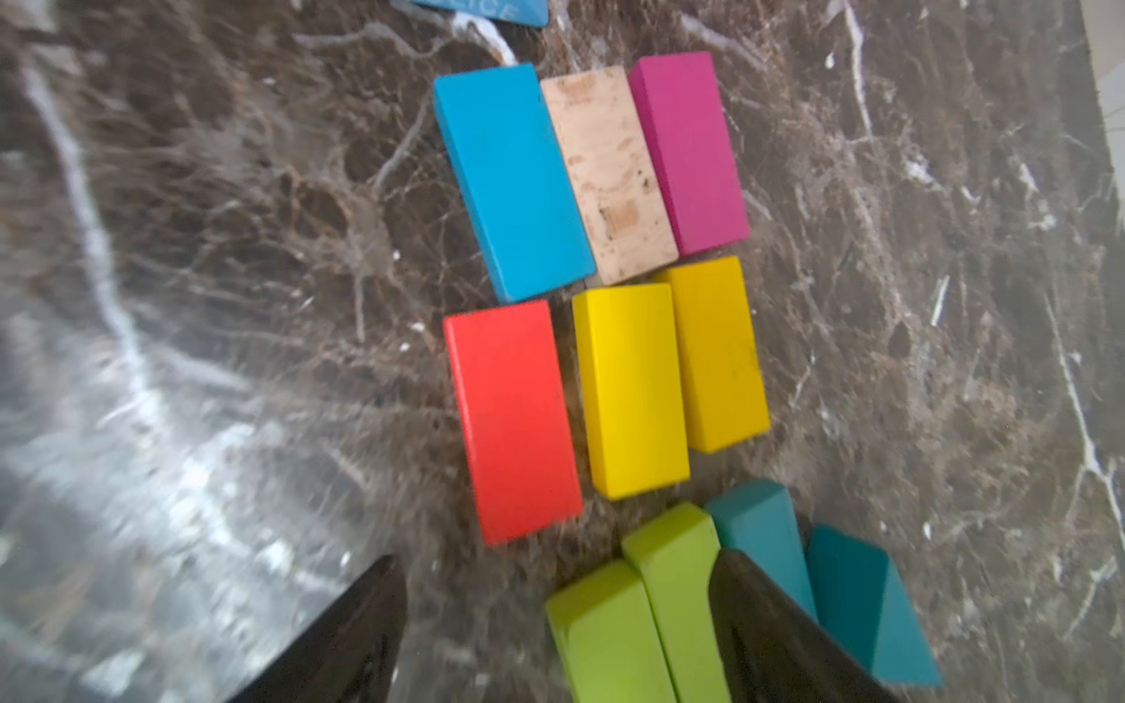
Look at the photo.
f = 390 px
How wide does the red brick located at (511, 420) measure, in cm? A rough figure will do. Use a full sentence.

The red brick located at (511, 420) has a width of 3 cm.

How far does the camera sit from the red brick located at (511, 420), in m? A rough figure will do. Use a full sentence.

Along the camera's viewing axis, the red brick located at (511, 420) is 0.11 m out.

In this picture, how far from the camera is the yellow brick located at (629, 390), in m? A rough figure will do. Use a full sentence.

From the lens, the yellow brick located at (629, 390) is about 0.12 m away.

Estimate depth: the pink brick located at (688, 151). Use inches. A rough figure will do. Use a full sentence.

The pink brick located at (688, 151) is at a depth of 5 in.

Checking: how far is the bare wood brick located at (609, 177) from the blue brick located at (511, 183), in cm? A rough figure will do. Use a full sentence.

From the bare wood brick located at (609, 177) to the blue brick located at (511, 183) it is 3 cm.

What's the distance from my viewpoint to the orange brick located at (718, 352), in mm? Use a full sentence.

The camera sees the orange brick located at (718, 352) at a depth of 135 mm.

